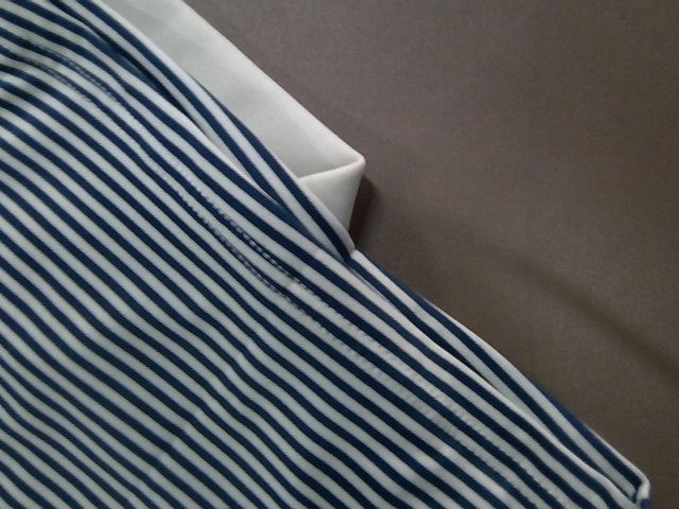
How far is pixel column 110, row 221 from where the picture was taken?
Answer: approx. 16.4 cm
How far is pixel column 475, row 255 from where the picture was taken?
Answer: approx. 16.2 cm
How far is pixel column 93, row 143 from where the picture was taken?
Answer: approx. 16.7 cm
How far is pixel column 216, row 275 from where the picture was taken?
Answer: approx. 16.1 cm
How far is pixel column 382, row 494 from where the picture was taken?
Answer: approx. 15.5 cm
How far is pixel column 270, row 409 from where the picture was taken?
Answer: approx. 16.0 cm
